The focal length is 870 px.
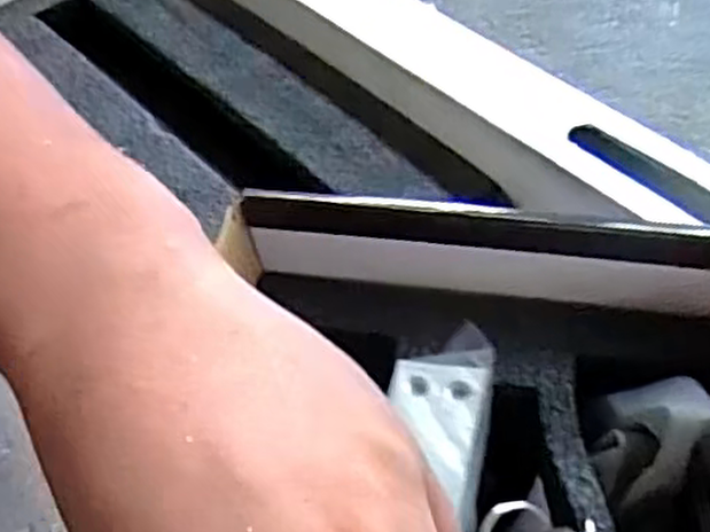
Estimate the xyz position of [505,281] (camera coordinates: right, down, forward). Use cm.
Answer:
(5.5, 0.6, 31.7)

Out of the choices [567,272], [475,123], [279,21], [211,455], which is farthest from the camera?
[279,21]

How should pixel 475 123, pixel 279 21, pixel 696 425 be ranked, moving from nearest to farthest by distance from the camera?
pixel 696 425 < pixel 475 123 < pixel 279 21

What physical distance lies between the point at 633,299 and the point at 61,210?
0.642 ft

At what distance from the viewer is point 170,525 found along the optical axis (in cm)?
18.7

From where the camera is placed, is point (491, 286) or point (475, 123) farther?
point (475, 123)

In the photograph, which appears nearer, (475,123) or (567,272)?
(567,272)

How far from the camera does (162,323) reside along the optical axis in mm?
209

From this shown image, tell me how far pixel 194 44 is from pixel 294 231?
1.028 ft

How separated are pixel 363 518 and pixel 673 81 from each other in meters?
1.49

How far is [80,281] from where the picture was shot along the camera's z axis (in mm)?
211

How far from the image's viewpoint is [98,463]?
0.20 metres

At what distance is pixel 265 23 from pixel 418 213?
32.2 cm

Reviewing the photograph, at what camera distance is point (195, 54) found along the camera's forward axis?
0.58 m

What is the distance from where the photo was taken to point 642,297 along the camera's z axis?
1.004 ft

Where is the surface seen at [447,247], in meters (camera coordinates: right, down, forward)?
(0.033, -0.006, 0.310)

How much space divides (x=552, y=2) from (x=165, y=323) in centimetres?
166.6

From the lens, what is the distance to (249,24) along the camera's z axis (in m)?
0.59

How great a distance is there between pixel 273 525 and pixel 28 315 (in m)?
0.08

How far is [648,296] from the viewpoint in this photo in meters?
0.30

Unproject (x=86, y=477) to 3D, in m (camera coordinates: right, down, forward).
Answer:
(-0.061, 0.049, 0.200)

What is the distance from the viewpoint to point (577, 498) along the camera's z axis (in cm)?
27.0
